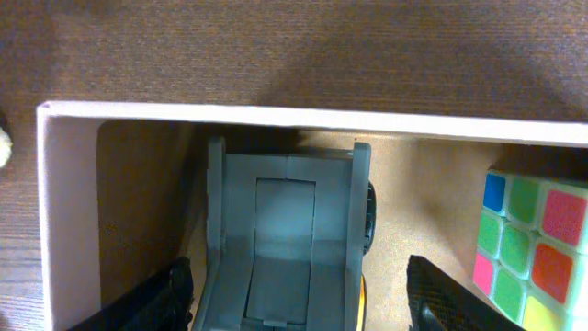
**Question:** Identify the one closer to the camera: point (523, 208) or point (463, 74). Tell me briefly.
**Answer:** Going with point (523, 208).

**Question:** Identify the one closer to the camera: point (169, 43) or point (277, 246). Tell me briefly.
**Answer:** Going with point (277, 246).

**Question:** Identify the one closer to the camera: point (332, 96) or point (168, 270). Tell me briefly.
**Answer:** Going with point (168, 270).

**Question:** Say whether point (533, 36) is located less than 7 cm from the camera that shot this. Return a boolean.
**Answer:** false

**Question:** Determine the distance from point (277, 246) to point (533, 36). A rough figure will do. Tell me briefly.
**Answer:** Just about 15 cm.

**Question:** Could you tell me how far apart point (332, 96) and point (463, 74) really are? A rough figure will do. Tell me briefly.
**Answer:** Roughly 6 cm.

